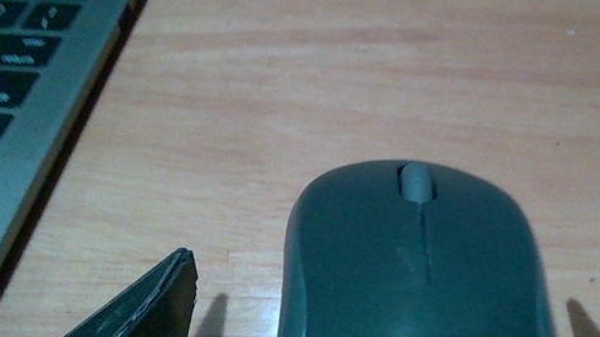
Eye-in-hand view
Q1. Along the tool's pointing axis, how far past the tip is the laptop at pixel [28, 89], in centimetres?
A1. ~6.2 centimetres

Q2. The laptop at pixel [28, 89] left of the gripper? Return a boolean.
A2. True

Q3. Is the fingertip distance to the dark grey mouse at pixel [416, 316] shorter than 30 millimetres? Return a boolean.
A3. True

